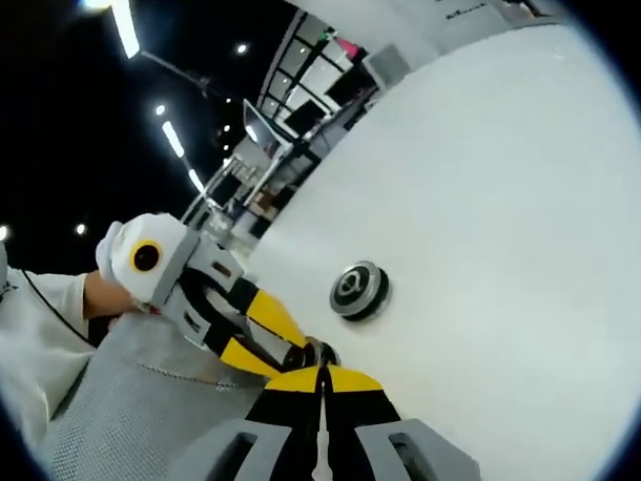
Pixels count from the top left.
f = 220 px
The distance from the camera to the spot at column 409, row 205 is 18.8 cm.
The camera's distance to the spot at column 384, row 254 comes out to 17.3 cm.
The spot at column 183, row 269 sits 16.8 cm from the camera.
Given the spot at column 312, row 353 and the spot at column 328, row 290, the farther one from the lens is the spot at column 328, row 290.
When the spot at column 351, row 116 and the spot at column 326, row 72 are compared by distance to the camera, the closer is the spot at column 351, row 116.
